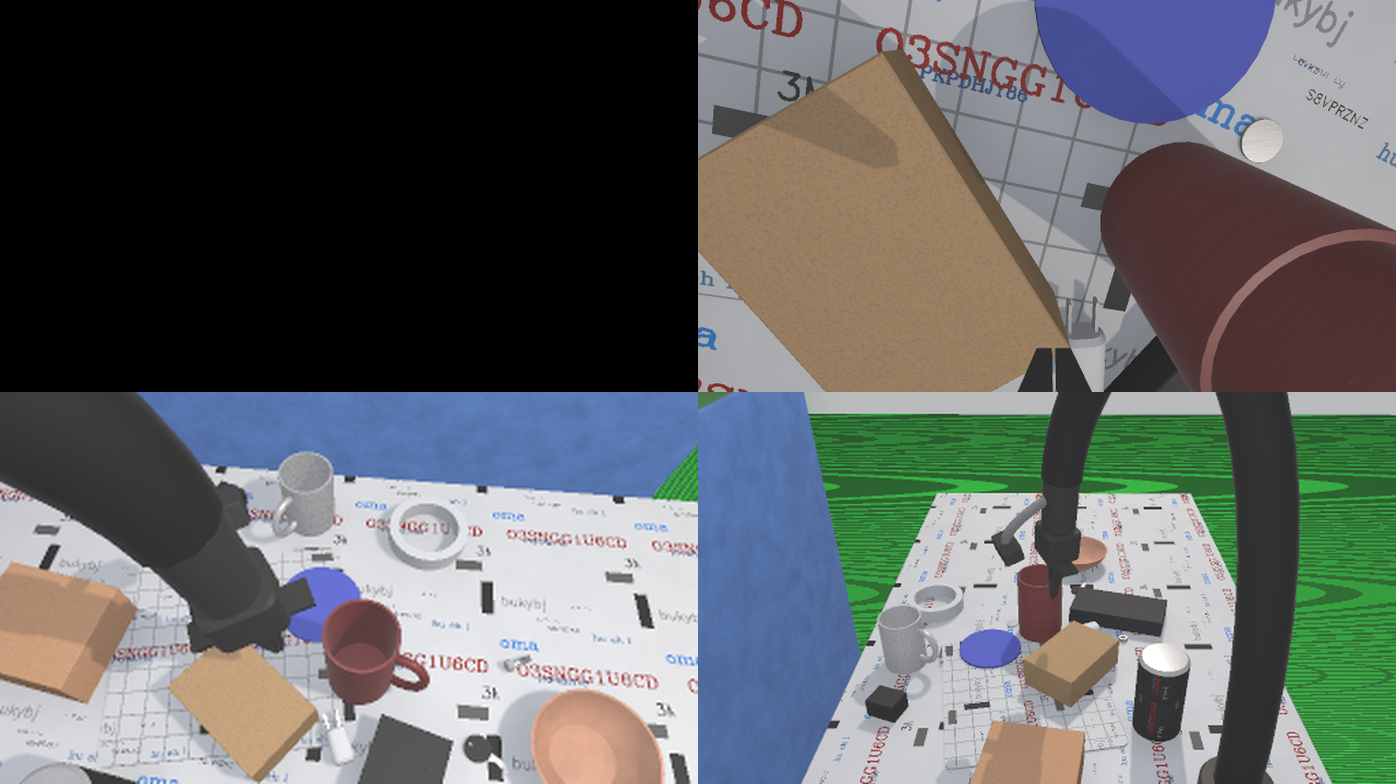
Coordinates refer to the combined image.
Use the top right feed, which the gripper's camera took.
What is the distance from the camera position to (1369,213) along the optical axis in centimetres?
24.8

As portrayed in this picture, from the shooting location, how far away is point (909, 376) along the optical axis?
0.184 m

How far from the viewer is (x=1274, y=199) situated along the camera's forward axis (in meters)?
0.141

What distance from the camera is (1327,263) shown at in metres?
0.177

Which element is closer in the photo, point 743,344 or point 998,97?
point 998,97

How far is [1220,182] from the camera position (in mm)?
163

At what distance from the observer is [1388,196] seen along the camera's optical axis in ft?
0.807

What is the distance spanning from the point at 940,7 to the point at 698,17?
88 mm

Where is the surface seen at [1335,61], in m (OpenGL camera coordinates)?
(0.131, 0.061, -0.221)

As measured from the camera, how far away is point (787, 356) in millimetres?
228

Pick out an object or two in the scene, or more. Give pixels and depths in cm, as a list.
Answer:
- coin (1261,140): 22.5 cm
- mug (1227,242): 13.3 cm
- box (875,240): 16.6 cm
- plug (1087,346): 22.3 cm

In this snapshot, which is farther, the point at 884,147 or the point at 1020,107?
the point at 1020,107

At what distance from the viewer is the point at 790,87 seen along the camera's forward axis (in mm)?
191

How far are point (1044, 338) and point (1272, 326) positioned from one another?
90 millimetres

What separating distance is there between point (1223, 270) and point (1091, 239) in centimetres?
10.4

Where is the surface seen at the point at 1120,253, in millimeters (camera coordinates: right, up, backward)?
(29, -23, -194)

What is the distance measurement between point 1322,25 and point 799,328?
9.65 inches

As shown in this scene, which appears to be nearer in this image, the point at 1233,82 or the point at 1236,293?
the point at 1236,293
